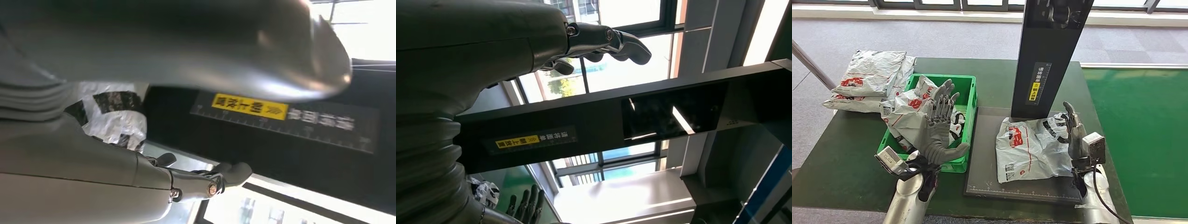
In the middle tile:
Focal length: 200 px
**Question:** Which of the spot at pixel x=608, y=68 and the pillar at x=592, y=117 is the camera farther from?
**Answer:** spot at pixel x=608, y=68

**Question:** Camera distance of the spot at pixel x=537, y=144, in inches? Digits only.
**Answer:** 18.6

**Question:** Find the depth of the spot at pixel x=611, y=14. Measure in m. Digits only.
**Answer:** 2.293

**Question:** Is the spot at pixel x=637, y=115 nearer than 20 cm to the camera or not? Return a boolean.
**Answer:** False

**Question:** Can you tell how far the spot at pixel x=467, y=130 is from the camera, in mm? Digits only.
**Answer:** 437

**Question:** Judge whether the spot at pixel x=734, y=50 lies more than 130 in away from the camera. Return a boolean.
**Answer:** False

